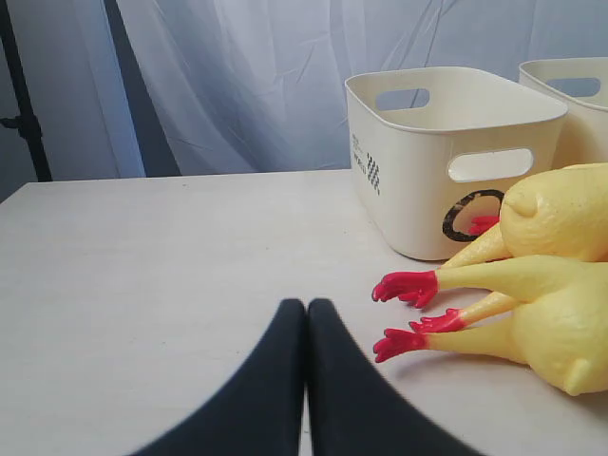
the depth at the red feet at (408, 286)? If it isn't there, say "none". 0.320 m
camera to the spot at (121, 133) distance pls 1.021 m
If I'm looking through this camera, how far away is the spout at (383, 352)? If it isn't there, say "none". none
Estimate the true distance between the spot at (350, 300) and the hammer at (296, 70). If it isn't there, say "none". none
